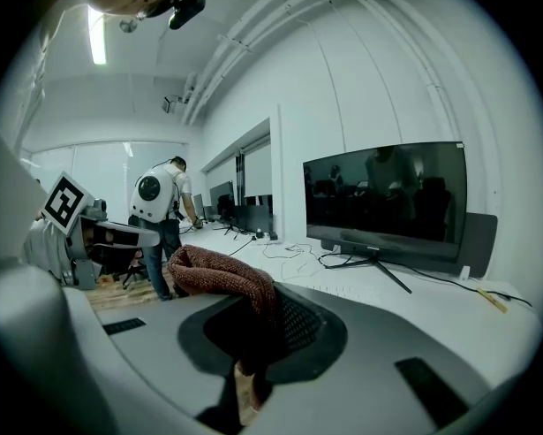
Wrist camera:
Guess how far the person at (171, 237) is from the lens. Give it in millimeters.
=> 1095
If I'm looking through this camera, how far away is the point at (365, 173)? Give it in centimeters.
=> 40.2
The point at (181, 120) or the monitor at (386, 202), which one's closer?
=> monitor at (386, 202)
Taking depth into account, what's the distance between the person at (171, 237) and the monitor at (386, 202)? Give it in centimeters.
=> 154.4
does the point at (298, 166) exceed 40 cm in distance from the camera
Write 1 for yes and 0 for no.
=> 1
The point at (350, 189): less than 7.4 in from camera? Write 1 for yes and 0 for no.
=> 0
